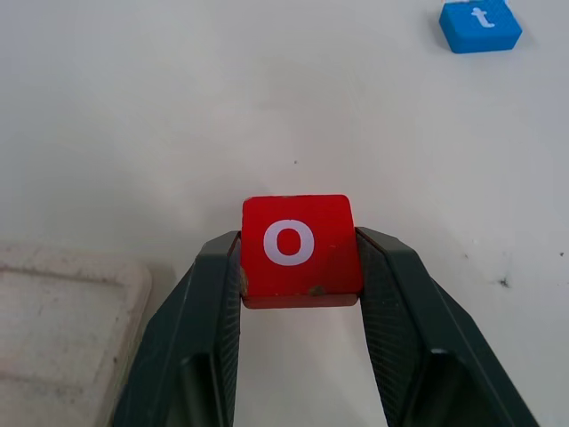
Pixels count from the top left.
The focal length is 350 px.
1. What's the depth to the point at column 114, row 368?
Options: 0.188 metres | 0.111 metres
0.111 metres
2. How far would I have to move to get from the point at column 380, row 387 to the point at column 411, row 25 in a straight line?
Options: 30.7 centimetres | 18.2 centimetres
18.2 centimetres
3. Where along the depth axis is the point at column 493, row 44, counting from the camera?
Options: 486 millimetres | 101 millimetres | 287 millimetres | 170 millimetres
170 millimetres
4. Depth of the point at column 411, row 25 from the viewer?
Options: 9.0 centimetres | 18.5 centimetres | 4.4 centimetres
18.5 centimetres
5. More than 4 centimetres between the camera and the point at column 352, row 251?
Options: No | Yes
Yes
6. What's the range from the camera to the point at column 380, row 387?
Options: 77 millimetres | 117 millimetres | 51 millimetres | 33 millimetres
77 millimetres
